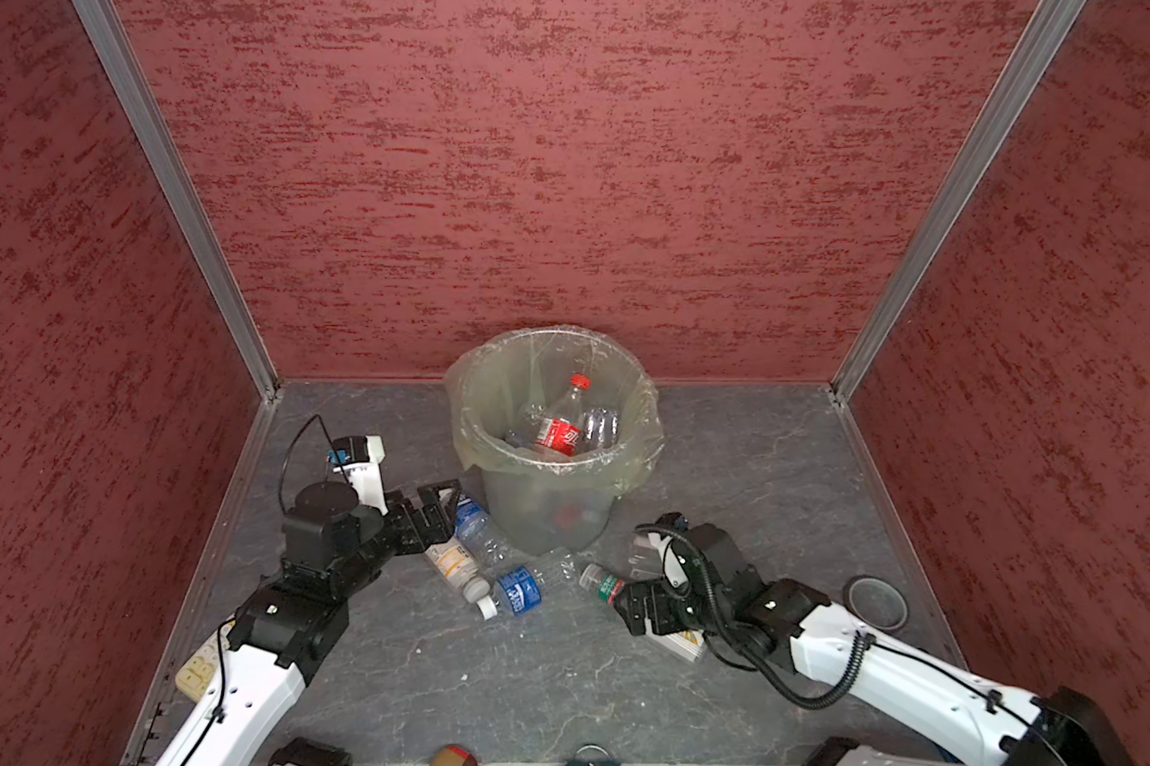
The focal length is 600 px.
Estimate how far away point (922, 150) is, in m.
0.90
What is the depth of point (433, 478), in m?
1.09
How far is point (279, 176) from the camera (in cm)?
93.3
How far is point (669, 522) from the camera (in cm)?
77.8
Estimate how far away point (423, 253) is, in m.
1.03
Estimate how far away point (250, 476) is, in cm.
112.6
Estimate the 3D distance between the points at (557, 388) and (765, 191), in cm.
44.5
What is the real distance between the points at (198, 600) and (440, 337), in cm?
62.8
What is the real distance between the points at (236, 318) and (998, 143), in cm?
126.1
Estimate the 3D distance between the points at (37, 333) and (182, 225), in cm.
35.3
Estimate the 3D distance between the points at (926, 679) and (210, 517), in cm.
107.1
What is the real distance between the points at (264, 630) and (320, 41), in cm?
73.6
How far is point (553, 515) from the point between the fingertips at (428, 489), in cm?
25.2
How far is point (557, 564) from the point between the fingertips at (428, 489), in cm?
26.4
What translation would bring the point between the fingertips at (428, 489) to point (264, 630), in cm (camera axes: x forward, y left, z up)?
-23.6, 10.4, -10.4
